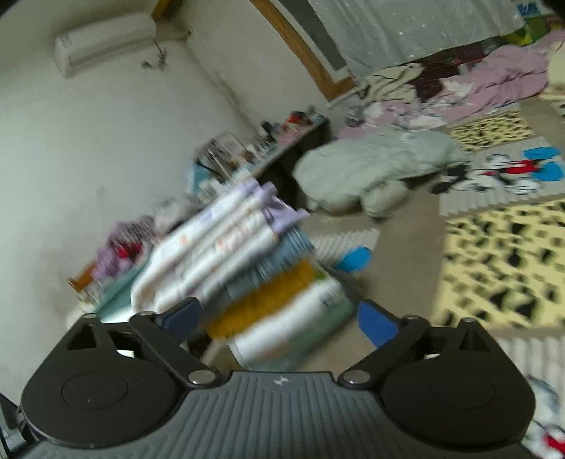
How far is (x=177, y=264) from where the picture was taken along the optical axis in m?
0.312

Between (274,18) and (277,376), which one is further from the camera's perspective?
(274,18)

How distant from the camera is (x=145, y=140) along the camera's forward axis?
1.496 metres

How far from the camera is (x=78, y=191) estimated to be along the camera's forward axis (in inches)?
46.66

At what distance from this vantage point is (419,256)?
17.76 inches

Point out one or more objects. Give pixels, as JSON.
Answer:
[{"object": "cluttered low shelf", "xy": [268, 148]}]

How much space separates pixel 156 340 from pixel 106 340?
0.017 m

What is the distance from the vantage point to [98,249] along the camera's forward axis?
48.77 inches

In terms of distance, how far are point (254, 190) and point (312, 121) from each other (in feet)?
5.075

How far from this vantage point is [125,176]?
54.86 inches

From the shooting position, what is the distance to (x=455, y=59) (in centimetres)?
95.2

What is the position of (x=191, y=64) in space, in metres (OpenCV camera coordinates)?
(-0.736, -1.467, 1.783)

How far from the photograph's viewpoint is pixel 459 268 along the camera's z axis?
0.362 metres

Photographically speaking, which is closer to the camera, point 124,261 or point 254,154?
point 124,261

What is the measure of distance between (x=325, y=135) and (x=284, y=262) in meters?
1.674

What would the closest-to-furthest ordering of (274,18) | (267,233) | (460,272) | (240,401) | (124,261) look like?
(240,401) → (267,233) → (460,272) → (124,261) → (274,18)

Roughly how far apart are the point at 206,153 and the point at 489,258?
1.578m

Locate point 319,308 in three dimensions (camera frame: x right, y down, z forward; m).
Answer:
(0.059, 0.100, 0.366)
